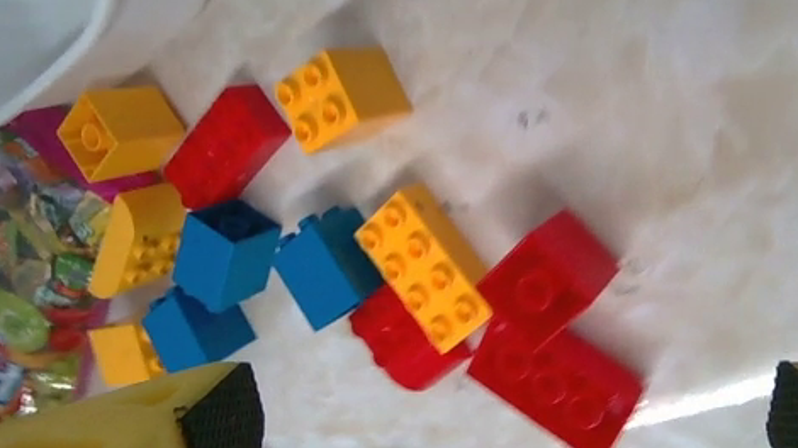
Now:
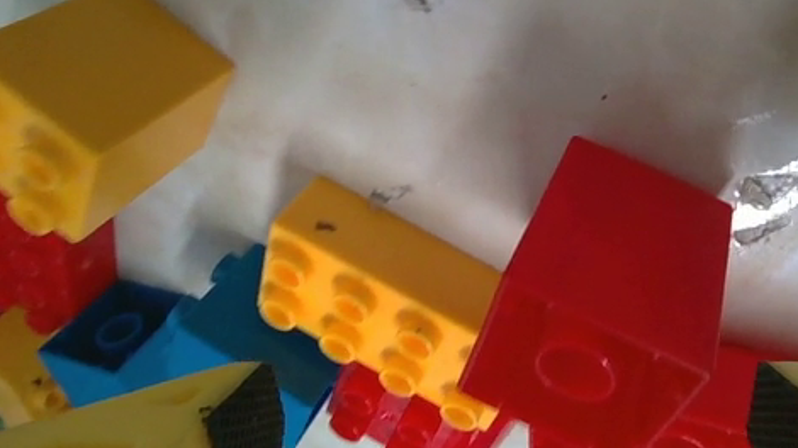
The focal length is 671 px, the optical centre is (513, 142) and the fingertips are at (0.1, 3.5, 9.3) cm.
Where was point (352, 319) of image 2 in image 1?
[411, 257]
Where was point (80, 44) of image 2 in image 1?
[363, 70]
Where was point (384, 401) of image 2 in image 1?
[388, 320]
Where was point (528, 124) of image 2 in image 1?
[542, 197]
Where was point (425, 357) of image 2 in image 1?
[438, 292]
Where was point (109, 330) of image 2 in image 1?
[227, 222]
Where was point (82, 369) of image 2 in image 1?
[213, 232]
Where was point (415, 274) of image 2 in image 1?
[453, 247]
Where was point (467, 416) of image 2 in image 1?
[440, 338]
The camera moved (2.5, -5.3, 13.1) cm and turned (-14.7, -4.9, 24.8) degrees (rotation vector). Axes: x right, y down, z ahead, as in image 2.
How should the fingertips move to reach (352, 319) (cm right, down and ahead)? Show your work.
Match in image 1: (411, 257)
Lens distortion: small
Corrected for the turn = (411, 257) rotated by (14.7, 4.9, -24.8) degrees = (489, 108)
Parallax in y = 108 - 319 = -211 px
Pixels from centre = 108 - 142 = -34 px
Depth = (focal length · move down - pixels from centre · move ahead) / parallax = (671 · (-5.3) - (-34) · 13.1) / (-211) = (-3556.3 - (-445.4)) / (-211) = -3110.9 / (-211) = 14.7 cm
Right of the camera = (x - centre x) · depth / focal length = (352 - 513) · 14.7 / 671 = -3.5 cm
Down from the camera = (y - centre y) · depth / focal length = (319 - 142) · 14.7 / 671 = 3.9 cm
Offset = (right, down, depth) - fingertips = (-3.5, 3.9, 14.7) - (0.1, 3.5, 9.3) = (-3.6, 0.4, 5.4) cm
Between the fingers? no
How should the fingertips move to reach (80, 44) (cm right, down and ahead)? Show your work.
Match in image 1: (363, 70)
Lens distortion: small
Corrected for the turn = (363, 70) rotated by (14.7, 4.9, -24.8) degrees = (361, -43)
Parallax in x = 361 - 80 = 281 px
Pixels from centre = 361 - 513 = -152 px
Depth = (focal length · move right - pixels from centre · move ahead) / parallax = (671 · 2.5 - (-152) · 13.1) / 281 = (1677.5 - (-1991.2)) / 281 = 3668.7 / 281 = 13.1 cm
Right of the camera = (x - centre x) · depth / focal length = (80 - 513) · 13.1 / 671 = -8.5 cm
Down from the camera = (y - centre y) · depth / focal length = (44 - 142) · 13.1 / 671 = -1.9 cm
Offset = (right, down, depth) - fingertips = (-8.5, -1.9, 13.1) - (0.1, 3.5, 9.3) = (-8.6, -5.4, 3.8) cm
Between the fingers? no
